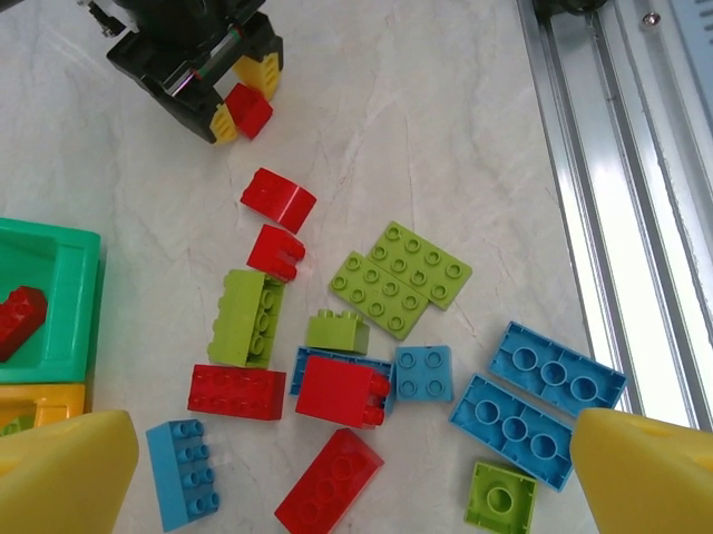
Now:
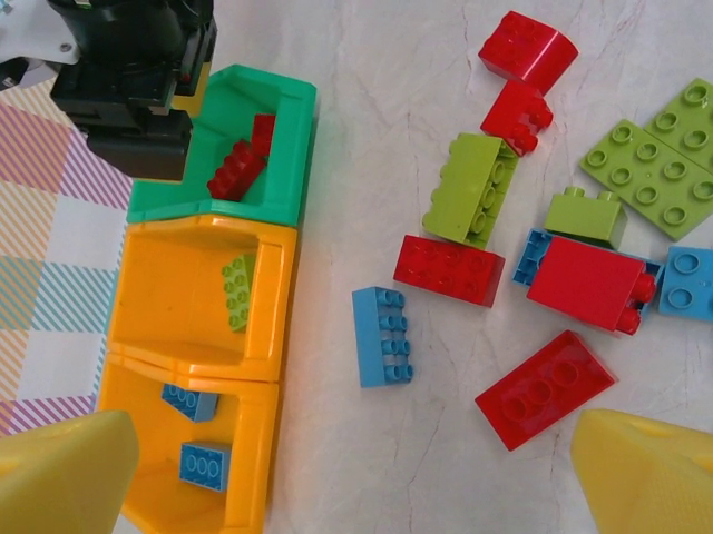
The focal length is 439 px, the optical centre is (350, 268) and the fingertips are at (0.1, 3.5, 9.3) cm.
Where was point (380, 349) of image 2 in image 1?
[179, 485]
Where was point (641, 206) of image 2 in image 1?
[374, 317]
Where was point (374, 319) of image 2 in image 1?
[171, 455]
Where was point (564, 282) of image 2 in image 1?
[320, 393]
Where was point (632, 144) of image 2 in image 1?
[361, 269]
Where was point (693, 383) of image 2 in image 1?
[433, 451]
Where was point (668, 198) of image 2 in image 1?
[390, 310]
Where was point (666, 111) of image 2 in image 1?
[377, 245]
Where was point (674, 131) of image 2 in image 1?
[385, 259]
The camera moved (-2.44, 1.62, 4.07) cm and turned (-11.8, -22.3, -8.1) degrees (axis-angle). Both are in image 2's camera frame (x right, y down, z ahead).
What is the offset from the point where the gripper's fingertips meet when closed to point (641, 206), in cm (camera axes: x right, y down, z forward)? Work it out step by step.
In image 1: (374, 317)
Lens distortion: small
Corrected for the turn = (374, 317) rotated by (11.8, 22.3, 8.1) degrees = (557, 242)
Disparity in x = 557 - 641 = -84 px
Pixels from centre = 557 - 350 = 207 px
Depth = (focal length * move right - pixels from centre * move ahead) / disparity = (439 * (-2.44) - 207 * 4.07) / (-84) = (-1071.16 - 842.49) / (-84) = -1913.65 / (-84) = 22.8 cm
Right of the camera: about 15.4 cm
Down from the camera: about -3.3 cm
Offset = (right, down, depth) - fingertips = (15.4, -3.3, 22.8) - (0.1, 3.5, 9.3) = (15.3, -6.8, 13.5) cm
Would the fingertips close on that exact spot? no
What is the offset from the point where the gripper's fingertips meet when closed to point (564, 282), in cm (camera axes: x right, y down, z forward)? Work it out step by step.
In image 1: (320, 393)
Lens distortion: small
Corrected for the turn = (320, 393) rotated by (11.8, 22.3, 8.1) degrees = (482, 309)
Disparity in x = 482 - 564 = -82 px
Pixels from centre = 482 - 350 = 132 px
Depth = (focal length * move right - pixels from centre * move ahead) / disparity = (439 * (-2.44) - 132 * 4.07) / (-82) = (-1071.16 - 537.24) / (-82) = -1608.4 / (-82) = 19.6 cm
Right of the camera = (x - centre x) * depth / focal length = (564 - 350) * 19.6 / 439 = 9.6 cm
Down from the camera = (y - centre y) * depth / focal length = (282 - 268) * 19.6 / 439 = 0.6 cm
Offset = (right, down, depth) - fingertips = (9.6, 0.6, 19.6) - (0.1, 3.5, 9.3) = (9.5, -2.9, 10.3) cm
Would the fingertips close on that exact spot? no
